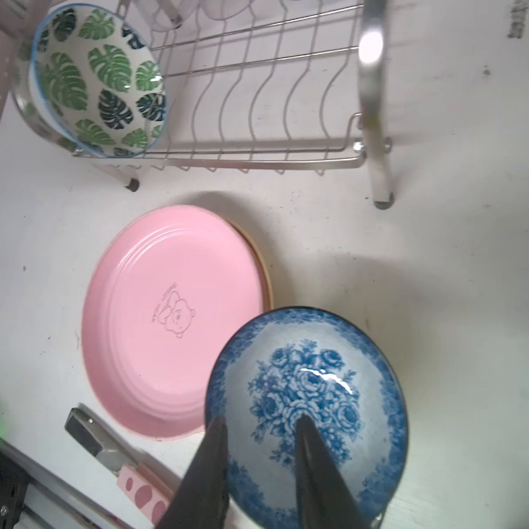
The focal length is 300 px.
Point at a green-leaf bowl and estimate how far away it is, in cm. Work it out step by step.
Location: (96, 68)
Endpoints: (55, 119), (144, 41)
Apparent span = sqrt((144 - 55)**2 + (119 - 41)**2) = 118 px
Real span ~ 11.7 cm
Distance from the camera = focal length * real span / apparent span = 300 * 11.7 / 118 = 29.7 cm
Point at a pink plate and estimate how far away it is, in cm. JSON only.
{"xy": [176, 291], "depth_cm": 30.2}
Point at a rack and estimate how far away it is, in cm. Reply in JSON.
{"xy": [270, 105], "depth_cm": 32.4}
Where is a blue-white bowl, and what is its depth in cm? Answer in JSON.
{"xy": [299, 364], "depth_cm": 20.9}
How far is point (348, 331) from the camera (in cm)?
18.3
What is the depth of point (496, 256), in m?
0.217
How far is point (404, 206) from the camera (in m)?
0.249
